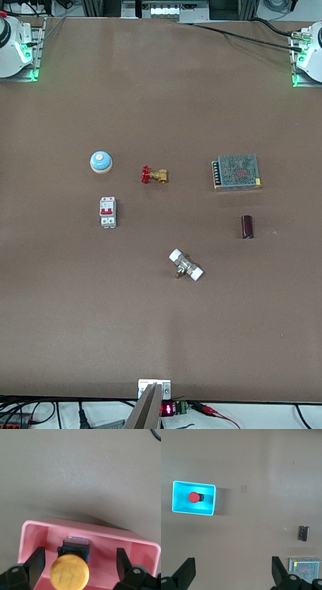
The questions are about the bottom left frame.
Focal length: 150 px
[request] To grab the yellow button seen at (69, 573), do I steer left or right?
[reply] Left
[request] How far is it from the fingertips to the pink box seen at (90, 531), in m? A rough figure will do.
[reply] Around 0.03 meters
